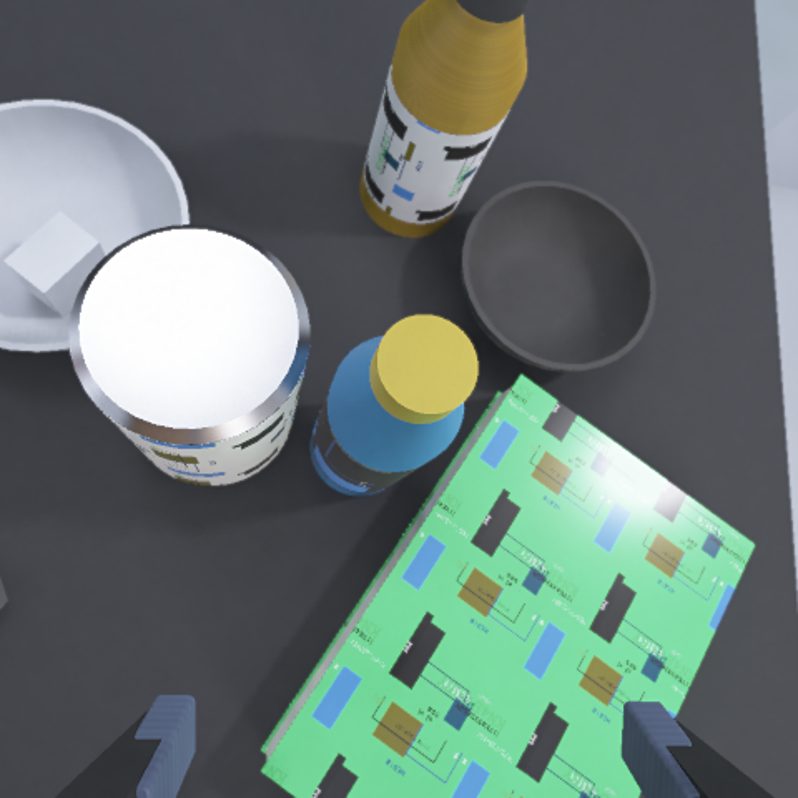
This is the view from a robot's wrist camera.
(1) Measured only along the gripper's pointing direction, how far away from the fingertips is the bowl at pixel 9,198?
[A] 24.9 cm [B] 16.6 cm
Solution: B
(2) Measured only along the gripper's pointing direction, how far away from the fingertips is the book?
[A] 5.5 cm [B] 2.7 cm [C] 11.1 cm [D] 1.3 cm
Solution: C
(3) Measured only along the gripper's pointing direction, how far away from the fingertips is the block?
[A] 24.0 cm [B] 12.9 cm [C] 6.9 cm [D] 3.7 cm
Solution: B
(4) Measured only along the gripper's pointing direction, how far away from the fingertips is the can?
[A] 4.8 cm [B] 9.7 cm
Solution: A
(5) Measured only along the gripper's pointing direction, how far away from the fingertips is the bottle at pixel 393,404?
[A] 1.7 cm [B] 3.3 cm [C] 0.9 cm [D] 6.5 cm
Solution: B
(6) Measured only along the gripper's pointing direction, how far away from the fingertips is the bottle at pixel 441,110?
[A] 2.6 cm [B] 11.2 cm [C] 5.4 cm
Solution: B
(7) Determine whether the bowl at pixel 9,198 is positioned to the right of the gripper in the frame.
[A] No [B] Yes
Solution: A
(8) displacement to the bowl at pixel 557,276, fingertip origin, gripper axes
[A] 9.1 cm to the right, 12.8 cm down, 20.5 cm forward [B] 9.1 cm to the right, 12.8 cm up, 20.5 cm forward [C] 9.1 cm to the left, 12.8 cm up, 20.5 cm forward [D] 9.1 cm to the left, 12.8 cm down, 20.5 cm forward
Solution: B
